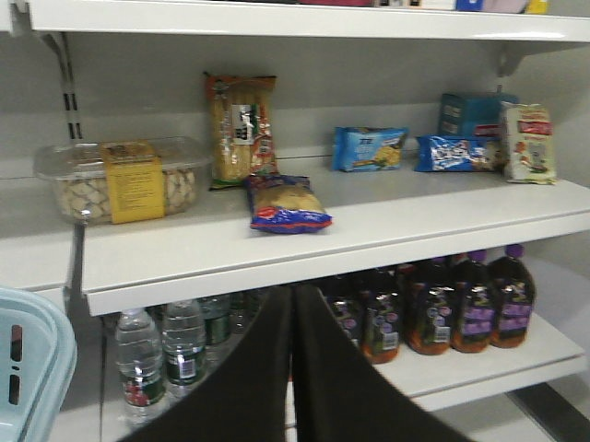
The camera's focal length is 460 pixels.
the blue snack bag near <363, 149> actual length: 14.1cm.
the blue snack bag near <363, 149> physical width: 8.9cm.
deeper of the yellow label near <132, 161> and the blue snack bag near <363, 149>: The blue snack bag.
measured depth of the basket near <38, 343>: 36.9cm.
